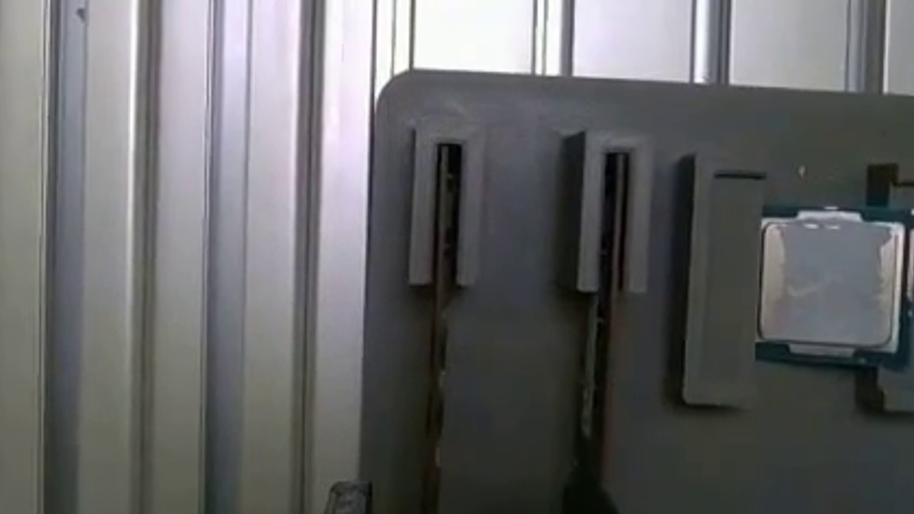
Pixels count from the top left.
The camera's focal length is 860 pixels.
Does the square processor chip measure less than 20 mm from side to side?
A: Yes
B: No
B
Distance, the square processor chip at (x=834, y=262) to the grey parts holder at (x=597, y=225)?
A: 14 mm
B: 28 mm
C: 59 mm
C
